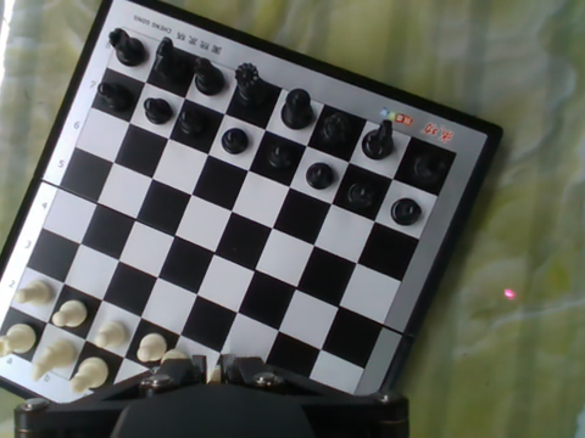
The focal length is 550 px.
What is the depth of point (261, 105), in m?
0.276
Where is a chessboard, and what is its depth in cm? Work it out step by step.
Location: (256, 184)
Endpoints: (37, 171), (420, 325)
Span in the image = sqrt((420 - 37)^2 + (325 - 171)^2) = 413 px
True span: about 20.9 cm
Depth = focal length * true span / span in the image = 550 * 20.9 / 413 = 27.8 cm
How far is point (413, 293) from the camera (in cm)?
26.6
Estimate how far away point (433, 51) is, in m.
0.281
